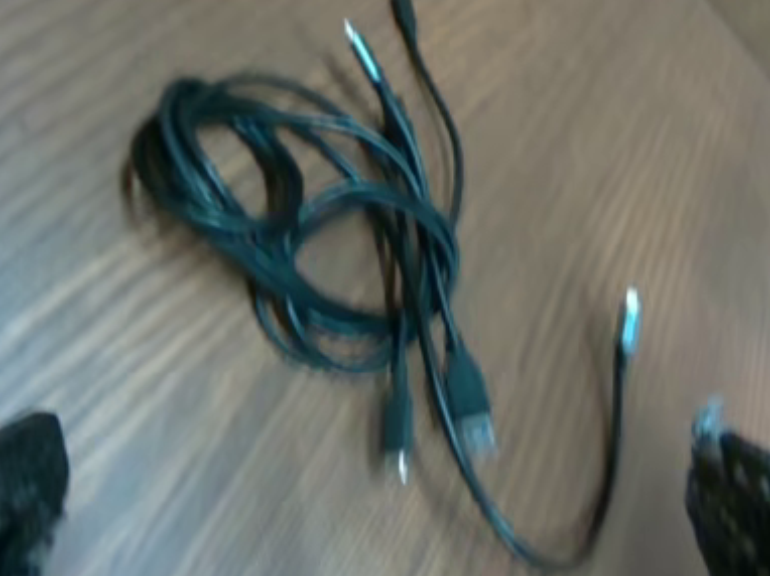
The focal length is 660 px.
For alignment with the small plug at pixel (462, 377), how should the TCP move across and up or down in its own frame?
3.2 centimeters to the right; 10.7 centimeters down
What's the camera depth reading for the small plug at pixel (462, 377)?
Roughly 27.3 centimeters
